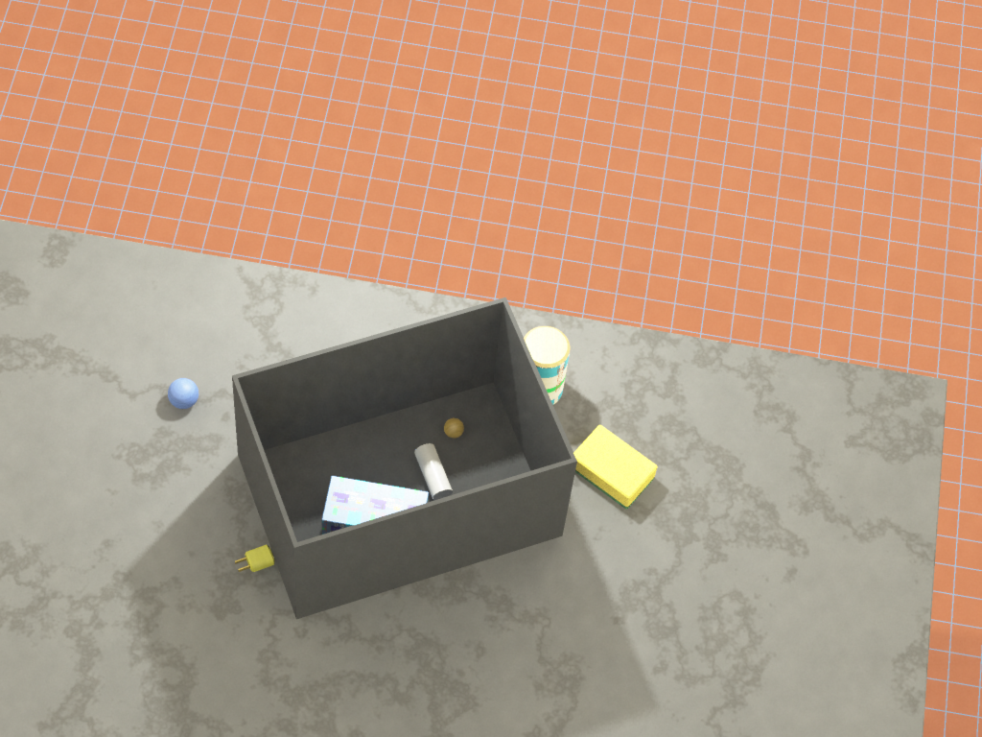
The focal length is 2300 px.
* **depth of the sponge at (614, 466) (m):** 3.16
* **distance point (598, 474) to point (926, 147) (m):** 1.57
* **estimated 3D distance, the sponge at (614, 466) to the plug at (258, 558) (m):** 0.50
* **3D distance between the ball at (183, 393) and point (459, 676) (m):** 0.55
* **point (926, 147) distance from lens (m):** 4.44
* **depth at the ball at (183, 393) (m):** 3.17
